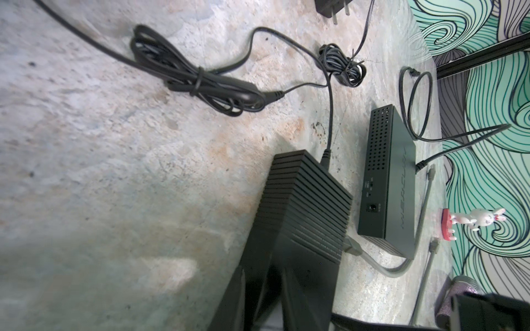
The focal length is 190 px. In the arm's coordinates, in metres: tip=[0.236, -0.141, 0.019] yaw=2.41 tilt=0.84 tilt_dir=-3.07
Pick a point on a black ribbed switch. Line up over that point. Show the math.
Black ribbed switch: pixel (310, 200)
Where the gripper would land: (259, 277)
Offset right in the image ≈ 0.032 m
Offset up in the image ≈ 0.034 m
Image right, in the arm's axes = (cos(yaw), sin(yaw)) = (cos(2.41), sin(2.41)) = (-0.744, 0.668)
Image up, in the arm's axes = (-sin(yaw), cos(yaw)) = (-0.668, -0.744)
Move = offset right × image right + offset up × image up = 0.032 × (-0.744, 0.668) + 0.034 × (-0.668, -0.744) = (-0.047, -0.004) m
New position = tip + move = (0.236, -0.141) + (-0.047, -0.004) = (0.189, -0.145) m
Distance to move = √((-0.047)² + (-0.004)²) = 0.047 m
Lined up to begin with (within 0.02 m)? 0.047 ≥ 0.02, so no
